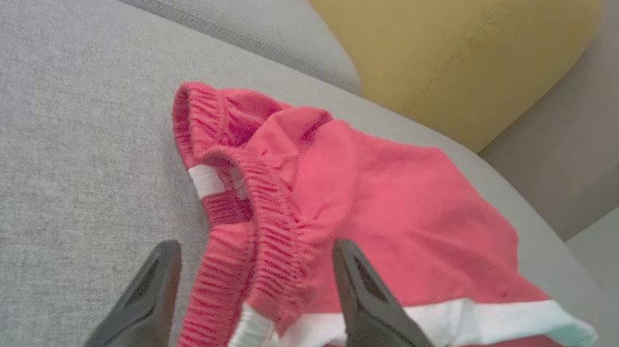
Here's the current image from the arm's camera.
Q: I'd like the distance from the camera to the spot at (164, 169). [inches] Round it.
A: I'd say 7 inches.
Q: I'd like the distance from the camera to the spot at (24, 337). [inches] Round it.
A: I'd say 4 inches.
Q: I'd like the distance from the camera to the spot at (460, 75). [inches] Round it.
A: I'd say 29 inches.
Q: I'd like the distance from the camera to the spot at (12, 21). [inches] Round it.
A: I'd say 8 inches.
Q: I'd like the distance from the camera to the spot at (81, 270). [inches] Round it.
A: I'd say 5 inches.
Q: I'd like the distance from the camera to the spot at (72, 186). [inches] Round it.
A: I'd say 6 inches.
